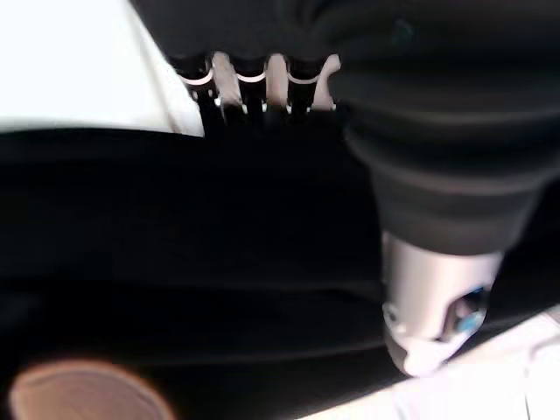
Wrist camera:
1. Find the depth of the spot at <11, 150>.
roughly 11.6 cm
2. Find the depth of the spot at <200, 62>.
roughly 10.5 cm
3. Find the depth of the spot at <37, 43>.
roughly 16.1 cm
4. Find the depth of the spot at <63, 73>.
roughly 16.9 cm
